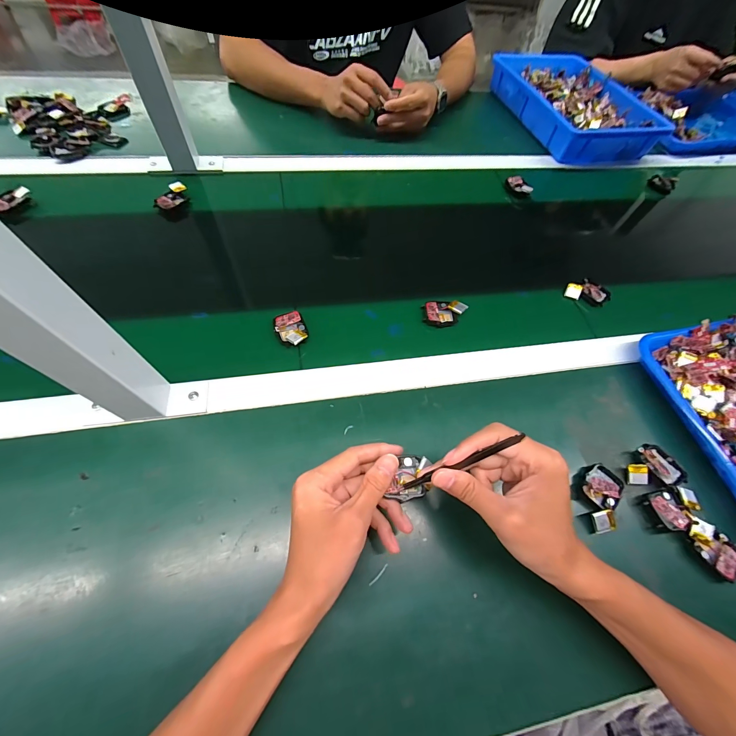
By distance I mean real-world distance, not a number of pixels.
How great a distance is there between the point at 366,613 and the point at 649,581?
10.85 inches

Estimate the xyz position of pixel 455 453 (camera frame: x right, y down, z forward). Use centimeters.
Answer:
(7.1, 6.9, 25.8)

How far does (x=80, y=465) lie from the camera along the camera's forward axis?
311 millimetres

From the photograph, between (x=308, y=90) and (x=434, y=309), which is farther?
(x=308, y=90)

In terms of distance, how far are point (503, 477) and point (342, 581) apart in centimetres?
15.4

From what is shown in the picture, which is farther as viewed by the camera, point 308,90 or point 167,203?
point 308,90

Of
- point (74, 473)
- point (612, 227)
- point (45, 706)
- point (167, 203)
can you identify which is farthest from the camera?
point (612, 227)

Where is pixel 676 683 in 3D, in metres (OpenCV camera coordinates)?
(0.233, 0.238, 0.242)

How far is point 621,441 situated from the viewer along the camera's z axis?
381 mm

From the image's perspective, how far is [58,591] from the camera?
265 millimetres

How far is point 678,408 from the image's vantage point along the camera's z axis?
38.2 cm

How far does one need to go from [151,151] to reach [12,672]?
2.276 ft

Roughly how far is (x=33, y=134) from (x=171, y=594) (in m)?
0.743

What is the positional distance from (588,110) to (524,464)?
2.859ft

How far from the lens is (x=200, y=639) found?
0.854 ft

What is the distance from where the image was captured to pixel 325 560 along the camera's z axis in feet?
0.759

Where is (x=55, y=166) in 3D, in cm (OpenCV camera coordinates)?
(-49.8, -32.1, 51.2)

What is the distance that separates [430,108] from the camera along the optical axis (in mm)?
618

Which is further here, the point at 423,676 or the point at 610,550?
the point at 610,550

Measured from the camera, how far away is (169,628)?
26.3 centimetres

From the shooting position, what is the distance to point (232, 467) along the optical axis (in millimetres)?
323

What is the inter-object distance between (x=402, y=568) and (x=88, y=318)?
0.330 metres

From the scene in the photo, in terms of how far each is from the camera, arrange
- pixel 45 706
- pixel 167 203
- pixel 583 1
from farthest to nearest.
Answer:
pixel 583 1 > pixel 167 203 > pixel 45 706
